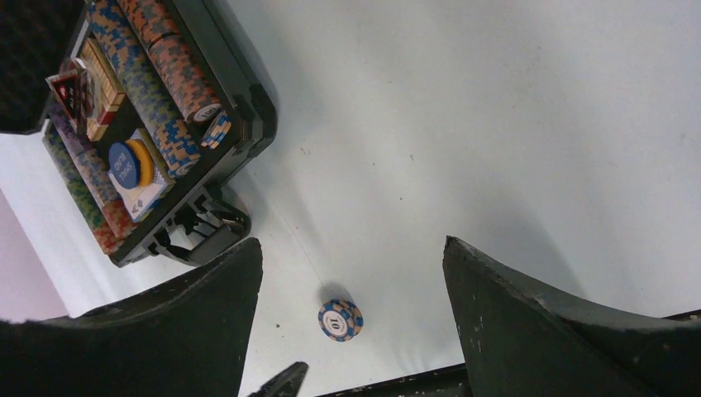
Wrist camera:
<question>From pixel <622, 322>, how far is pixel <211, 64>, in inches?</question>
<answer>12in.</answer>
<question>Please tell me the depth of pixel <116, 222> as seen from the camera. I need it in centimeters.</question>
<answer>41cm.</answer>
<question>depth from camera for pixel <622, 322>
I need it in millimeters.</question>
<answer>62mm.</answer>
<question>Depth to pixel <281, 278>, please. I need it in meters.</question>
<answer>0.39m.</answer>
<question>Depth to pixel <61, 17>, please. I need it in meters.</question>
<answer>0.35m.</answer>
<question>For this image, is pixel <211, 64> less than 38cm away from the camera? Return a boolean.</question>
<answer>True</answer>
